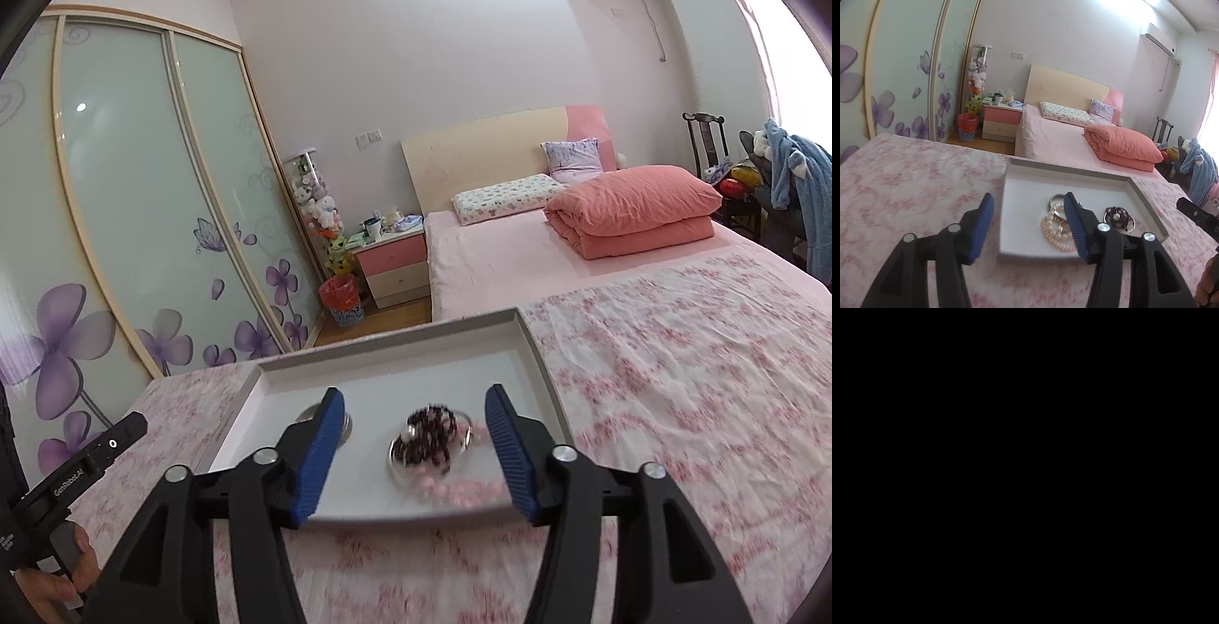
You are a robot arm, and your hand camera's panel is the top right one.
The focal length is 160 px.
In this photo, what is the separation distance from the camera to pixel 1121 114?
2369 millimetres

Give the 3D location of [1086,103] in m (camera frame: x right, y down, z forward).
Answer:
(0.821, -0.733, 2.169)

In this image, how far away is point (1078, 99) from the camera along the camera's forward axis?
2139mm

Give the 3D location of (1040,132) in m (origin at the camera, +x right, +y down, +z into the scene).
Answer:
(0.095, -0.188, 1.429)

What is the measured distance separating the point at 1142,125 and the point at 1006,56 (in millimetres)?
2591

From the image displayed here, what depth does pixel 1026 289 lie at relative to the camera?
14.8 cm

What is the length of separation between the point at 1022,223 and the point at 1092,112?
220.8 cm

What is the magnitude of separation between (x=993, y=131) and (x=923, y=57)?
126.0 cm

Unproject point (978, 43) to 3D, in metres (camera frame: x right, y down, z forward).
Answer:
(-0.685, -1.482, 1.739)

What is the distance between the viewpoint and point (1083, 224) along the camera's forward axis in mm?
78

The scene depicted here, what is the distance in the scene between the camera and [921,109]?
1142 mm

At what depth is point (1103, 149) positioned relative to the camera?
48.76 inches

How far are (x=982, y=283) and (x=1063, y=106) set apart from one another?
2253 mm

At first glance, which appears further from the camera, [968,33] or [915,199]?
[968,33]

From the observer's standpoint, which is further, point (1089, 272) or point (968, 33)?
point (968, 33)

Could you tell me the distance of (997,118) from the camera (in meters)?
1.93

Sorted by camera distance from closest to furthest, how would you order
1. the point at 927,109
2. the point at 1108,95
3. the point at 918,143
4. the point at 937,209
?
the point at 937,209, the point at 918,143, the point at 927,109, the point at 1108,95

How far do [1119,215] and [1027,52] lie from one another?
218.4 centimetres

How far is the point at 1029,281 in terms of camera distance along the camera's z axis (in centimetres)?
15.8

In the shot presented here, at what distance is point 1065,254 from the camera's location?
0.659 feet

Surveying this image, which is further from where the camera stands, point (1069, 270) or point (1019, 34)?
point (1019, 34)

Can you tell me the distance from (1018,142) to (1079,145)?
574mm

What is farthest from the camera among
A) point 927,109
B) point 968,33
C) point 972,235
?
point 968,33
